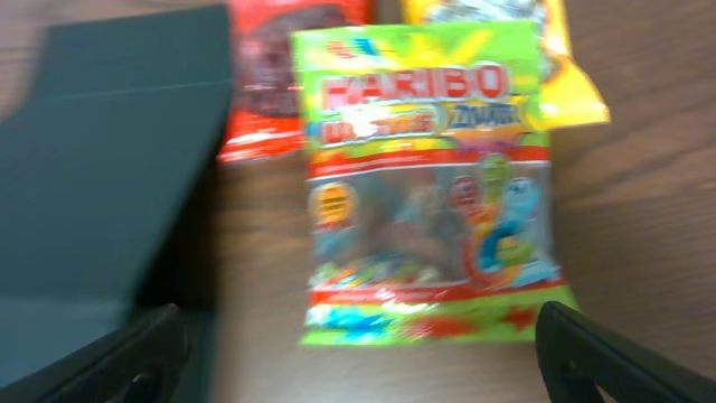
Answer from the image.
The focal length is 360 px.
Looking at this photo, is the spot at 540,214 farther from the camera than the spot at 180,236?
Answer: No
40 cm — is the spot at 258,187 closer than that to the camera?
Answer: Yes
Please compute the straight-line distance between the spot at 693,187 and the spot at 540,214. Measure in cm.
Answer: 9.4
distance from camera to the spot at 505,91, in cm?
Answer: 20.8
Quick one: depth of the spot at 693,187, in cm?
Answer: 20.7
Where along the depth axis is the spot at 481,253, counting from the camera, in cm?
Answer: 19.4
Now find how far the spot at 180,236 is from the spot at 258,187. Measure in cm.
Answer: 6.3
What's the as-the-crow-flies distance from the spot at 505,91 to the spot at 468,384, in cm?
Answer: 16.5
